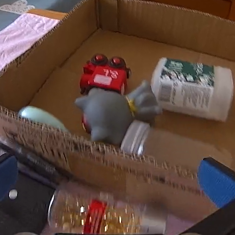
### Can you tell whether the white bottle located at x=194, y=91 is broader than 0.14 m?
Nope.

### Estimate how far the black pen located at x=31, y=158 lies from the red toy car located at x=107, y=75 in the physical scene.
Approx. 0.120 m.

